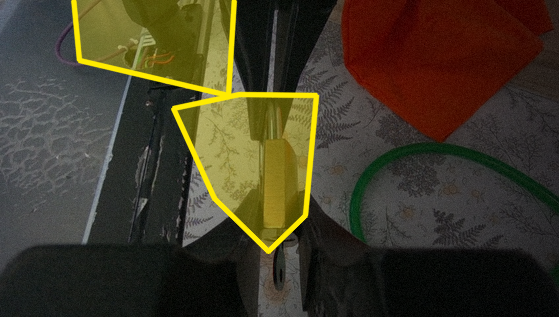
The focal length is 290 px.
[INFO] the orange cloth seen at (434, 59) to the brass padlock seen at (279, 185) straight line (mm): 373
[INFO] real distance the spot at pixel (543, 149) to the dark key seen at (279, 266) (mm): 375
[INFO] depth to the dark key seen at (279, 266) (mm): 135
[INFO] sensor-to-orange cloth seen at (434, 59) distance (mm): 386
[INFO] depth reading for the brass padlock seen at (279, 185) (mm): 117
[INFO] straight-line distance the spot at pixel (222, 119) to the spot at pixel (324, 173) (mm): 171
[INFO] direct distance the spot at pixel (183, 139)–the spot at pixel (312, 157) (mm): 189
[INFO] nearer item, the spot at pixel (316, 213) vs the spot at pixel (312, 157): spot at pixel (316, 213)
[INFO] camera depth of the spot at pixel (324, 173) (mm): 360
